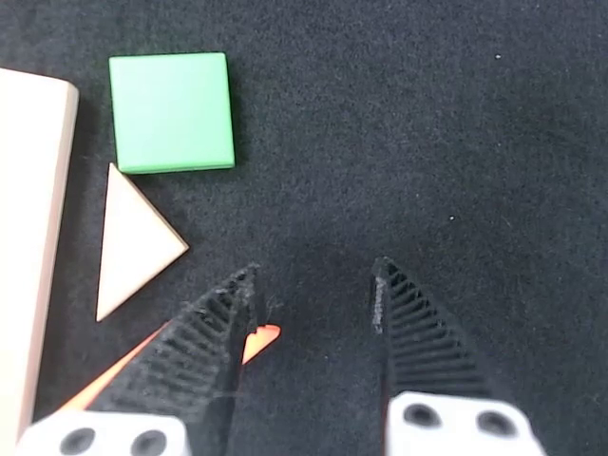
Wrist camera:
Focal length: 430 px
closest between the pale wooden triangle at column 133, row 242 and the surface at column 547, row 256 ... the pale wooden triangle at column 133, row 242
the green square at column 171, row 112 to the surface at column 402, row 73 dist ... 8.1 cm
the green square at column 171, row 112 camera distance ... 13.6 cm
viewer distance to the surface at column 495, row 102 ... 16.0 cm
